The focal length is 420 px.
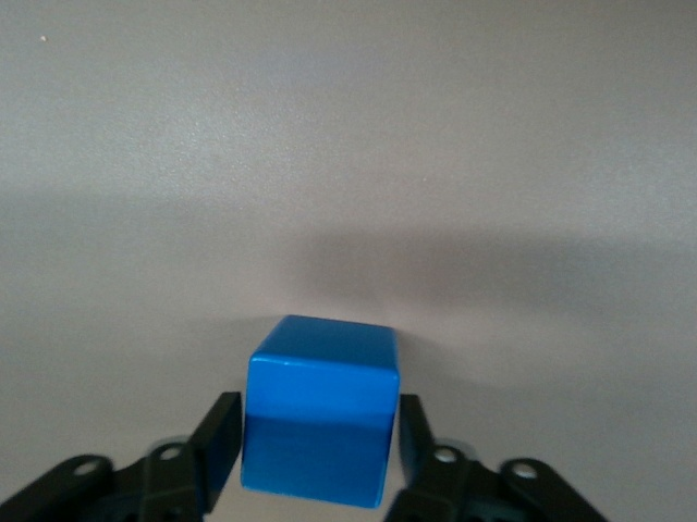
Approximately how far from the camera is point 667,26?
0.15m

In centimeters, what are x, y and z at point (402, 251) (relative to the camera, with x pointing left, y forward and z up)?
(-2.1, 17.3, 0.4)

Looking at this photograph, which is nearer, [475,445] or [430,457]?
[430,457]

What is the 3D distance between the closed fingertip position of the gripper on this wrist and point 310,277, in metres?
0.06

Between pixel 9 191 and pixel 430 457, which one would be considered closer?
pixel 430 457

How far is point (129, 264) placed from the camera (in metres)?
0.18

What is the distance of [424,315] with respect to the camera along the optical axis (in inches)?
6.92

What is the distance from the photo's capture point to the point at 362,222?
17.2 centimetres

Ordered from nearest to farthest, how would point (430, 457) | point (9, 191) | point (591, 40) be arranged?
point (430, 457) → point (591, 40) → point (9, 191)

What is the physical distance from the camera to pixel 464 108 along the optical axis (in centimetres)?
16.4

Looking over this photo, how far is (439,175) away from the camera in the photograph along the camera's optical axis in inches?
6.60

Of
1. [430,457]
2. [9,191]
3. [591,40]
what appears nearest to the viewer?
[430,457]

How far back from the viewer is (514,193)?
0.17m

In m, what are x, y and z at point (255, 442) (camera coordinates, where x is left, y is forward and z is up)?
(0.031, 0.137, -0.059)

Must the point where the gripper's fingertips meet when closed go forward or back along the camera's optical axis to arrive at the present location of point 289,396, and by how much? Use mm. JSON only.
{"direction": "back", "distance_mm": 29}

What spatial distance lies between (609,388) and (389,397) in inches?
4.17

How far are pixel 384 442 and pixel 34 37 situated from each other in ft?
0.68

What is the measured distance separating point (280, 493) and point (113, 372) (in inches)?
3.95

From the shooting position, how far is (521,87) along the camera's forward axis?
161mm

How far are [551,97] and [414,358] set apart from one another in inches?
4.62

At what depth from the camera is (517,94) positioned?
0.531 ft

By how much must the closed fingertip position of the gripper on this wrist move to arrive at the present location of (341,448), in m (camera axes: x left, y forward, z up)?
(-0.008, -0.029, 0.000)

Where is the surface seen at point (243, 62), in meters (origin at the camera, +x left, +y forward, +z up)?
(0.043, 0.166, 0.080)

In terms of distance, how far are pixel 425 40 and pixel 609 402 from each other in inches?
6.55

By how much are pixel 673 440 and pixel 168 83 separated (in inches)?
10.14

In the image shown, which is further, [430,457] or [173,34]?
[173,34]

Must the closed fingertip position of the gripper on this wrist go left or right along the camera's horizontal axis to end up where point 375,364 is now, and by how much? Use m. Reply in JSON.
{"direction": "right", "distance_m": 0.018}
